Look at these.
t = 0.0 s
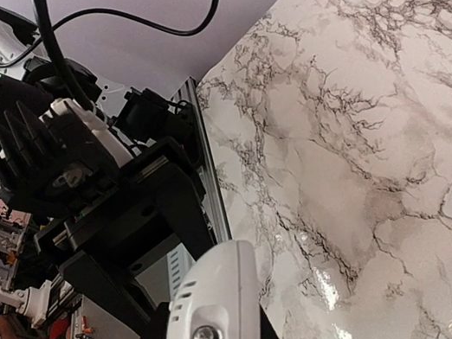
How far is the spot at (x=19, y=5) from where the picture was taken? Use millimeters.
488
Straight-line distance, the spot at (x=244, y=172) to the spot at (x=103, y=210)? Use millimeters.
280
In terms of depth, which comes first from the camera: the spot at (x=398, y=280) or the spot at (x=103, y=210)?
spot at (x=103, y=210)
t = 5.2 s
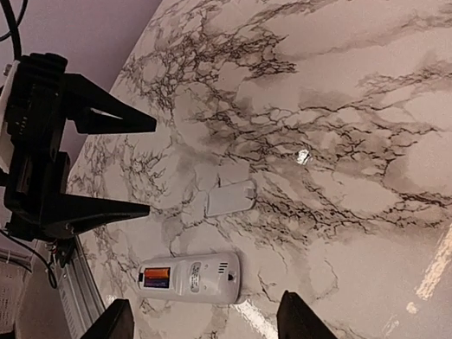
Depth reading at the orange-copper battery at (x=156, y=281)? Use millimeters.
288
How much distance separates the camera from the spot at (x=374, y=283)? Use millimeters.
170
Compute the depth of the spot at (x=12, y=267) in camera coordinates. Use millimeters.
733
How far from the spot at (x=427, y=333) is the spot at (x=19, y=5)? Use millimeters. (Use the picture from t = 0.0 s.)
853
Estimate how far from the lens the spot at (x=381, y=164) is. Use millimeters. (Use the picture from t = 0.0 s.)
258
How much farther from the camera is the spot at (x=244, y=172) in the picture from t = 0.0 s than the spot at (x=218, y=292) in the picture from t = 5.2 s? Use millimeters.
173
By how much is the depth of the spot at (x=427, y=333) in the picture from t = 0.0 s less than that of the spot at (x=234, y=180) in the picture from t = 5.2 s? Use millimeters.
128
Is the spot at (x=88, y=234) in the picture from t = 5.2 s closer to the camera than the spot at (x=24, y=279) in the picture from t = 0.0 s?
yes
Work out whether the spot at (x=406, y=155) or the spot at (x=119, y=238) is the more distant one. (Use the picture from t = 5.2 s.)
spot at (x=119, y=238)
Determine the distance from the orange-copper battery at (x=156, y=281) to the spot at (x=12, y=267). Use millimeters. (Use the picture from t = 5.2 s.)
768
